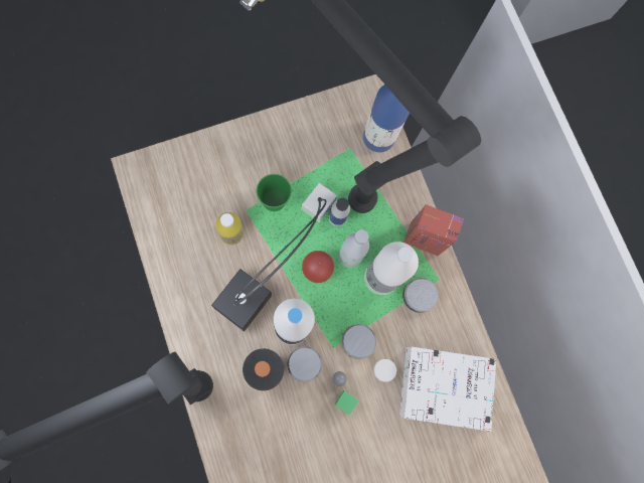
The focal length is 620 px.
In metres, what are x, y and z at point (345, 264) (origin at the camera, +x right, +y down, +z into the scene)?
(0.059, 0.057, 1.574)

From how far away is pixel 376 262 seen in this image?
4.573 feet

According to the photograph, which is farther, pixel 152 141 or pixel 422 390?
pixel 152 141

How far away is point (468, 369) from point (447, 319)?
14.3cm

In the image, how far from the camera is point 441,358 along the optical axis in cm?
150.5

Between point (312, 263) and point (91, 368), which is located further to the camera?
point (91, 368)

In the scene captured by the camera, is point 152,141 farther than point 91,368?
Yes

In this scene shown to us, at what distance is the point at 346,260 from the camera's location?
5.014 ft

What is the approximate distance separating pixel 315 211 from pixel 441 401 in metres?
0.55

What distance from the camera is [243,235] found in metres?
1.60

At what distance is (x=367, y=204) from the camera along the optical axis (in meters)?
1.60

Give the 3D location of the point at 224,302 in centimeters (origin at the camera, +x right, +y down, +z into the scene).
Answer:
(-23.3, 14.6, 147.9)

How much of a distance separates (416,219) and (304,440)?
60.2 cm

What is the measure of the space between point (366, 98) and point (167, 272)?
712 millimetres

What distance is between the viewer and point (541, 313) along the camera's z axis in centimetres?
192.4

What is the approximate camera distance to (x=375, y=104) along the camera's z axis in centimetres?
146.2

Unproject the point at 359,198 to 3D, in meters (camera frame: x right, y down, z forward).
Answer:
(0.095, -0.108, 1.573)

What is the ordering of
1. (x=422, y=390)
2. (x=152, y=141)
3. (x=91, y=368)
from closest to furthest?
1. (x=422, y=390)
2. (x=91, y=368)
3. (x=152, y=141)

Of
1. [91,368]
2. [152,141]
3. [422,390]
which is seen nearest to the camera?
[422,390]

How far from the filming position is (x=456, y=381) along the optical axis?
4.907 ft

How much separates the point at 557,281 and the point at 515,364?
606 mm

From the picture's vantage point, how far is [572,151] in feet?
4.88

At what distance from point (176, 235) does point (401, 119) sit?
63.7 cm
